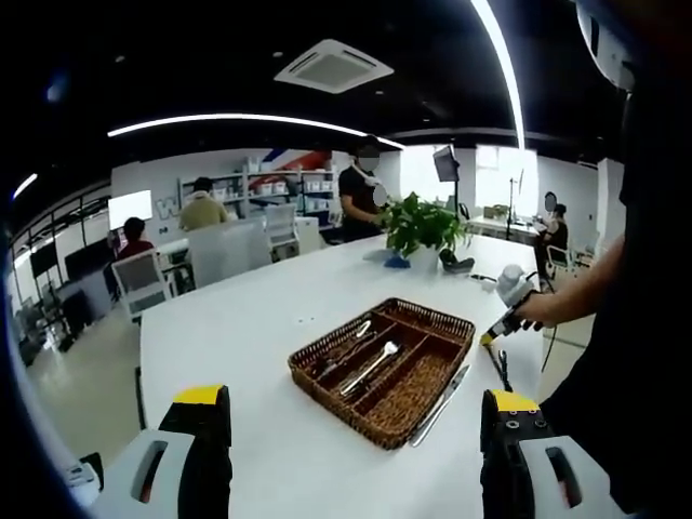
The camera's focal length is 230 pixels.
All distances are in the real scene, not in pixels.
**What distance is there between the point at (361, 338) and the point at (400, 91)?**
389.7 centimetres

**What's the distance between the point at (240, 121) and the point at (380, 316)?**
That's roughly 506.5 centimetres.

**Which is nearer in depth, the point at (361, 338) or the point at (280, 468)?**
I'd say the point at (280, 468).

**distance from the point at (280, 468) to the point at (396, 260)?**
Somewhere around 92.4 centimetres.

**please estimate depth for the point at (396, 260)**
It's about 103.1 centimetres away.

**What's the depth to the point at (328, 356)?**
Approximately 47.1 centimetres.

